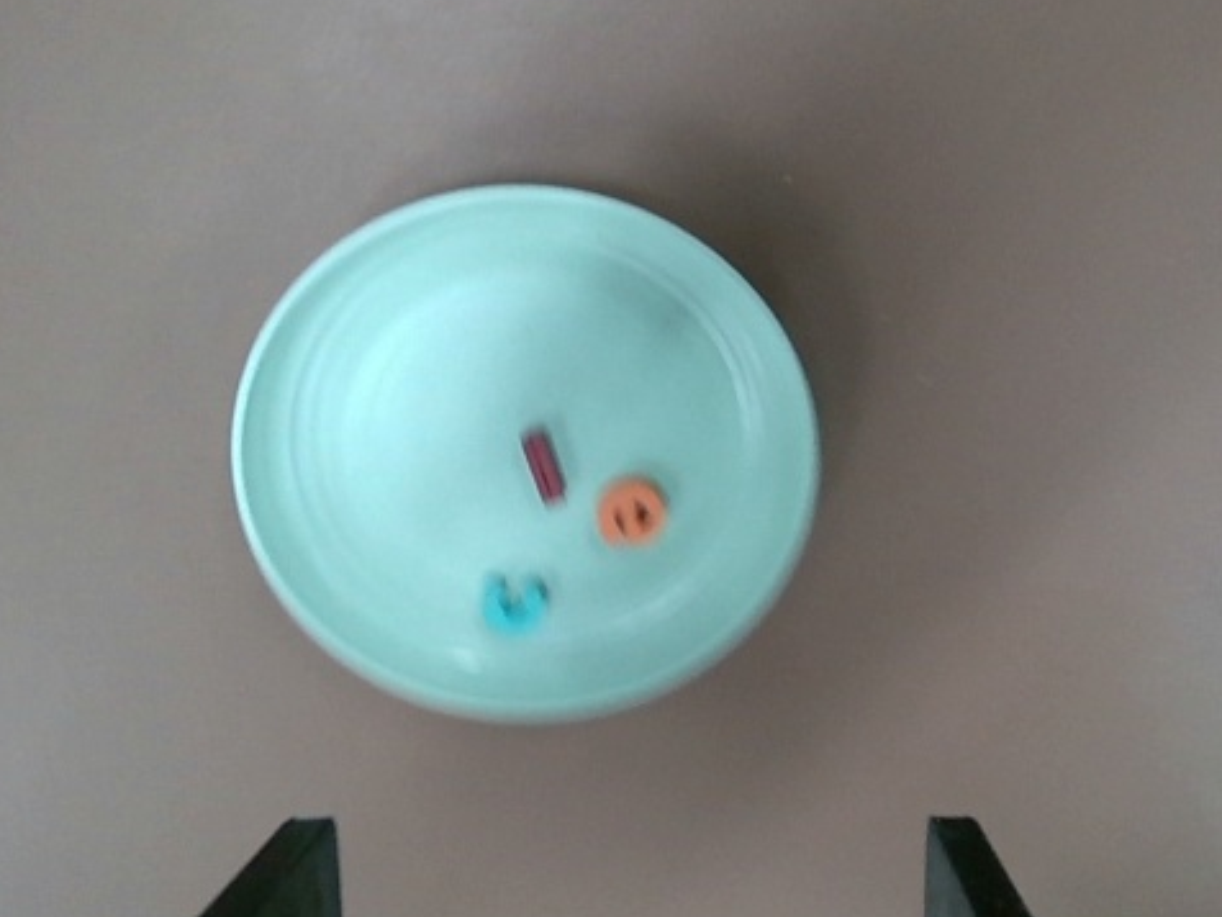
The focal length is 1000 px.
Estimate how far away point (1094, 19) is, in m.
0.334
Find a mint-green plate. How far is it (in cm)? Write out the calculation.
Pixel: (481, 317)
Endpoints: (232, 453), (817, 453)
Apparent size = 817 − 232 = 585 px
Real size ≈ 19.8 cm
Depth = focal length × real size / apparent size = 1000 × 19.8 / 585 = 33.8 cm
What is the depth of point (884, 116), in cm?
33.7
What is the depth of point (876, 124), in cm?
33.8
